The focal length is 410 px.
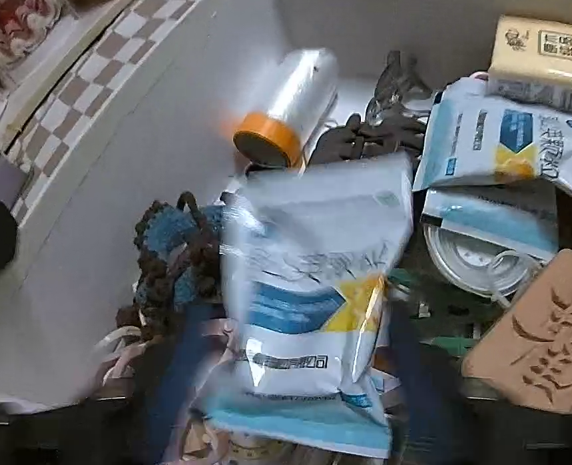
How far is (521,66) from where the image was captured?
6.56 inches

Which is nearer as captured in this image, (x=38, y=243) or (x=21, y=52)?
(x=38, y=243)

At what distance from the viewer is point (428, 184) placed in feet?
0.56

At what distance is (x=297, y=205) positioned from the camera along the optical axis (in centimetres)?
15.4

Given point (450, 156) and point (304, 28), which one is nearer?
point (450, 156)

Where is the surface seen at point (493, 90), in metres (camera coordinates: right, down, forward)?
(0.107, -0.072, 0.184)

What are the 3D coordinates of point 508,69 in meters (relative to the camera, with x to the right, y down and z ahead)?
(0.110, -0.079, 0.171)

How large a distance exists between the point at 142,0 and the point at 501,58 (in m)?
0.49

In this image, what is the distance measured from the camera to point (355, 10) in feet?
0.78

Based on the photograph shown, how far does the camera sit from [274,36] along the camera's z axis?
0.877 ft

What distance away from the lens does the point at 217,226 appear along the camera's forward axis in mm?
203

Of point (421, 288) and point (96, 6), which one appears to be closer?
point (421, 288)

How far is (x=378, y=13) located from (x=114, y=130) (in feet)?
0.58

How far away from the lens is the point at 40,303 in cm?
16.9

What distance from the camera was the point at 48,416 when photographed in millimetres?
69

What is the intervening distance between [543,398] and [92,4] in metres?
0.68

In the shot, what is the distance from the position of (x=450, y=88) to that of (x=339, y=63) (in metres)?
0.10

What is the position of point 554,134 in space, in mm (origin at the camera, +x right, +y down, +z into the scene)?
(117, -41, 148)

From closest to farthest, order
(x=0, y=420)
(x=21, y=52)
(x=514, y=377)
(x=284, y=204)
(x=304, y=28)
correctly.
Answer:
(x=0, y=420) < (x=514, y=377) < (x=284, y=204) < (x=304, y=28) < (x=21, y=52)

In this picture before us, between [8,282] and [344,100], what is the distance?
239mm

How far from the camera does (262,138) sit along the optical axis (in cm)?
24.0

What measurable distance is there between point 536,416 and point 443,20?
225 millimetres

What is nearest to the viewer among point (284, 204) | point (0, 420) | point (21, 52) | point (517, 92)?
point (0, 420)
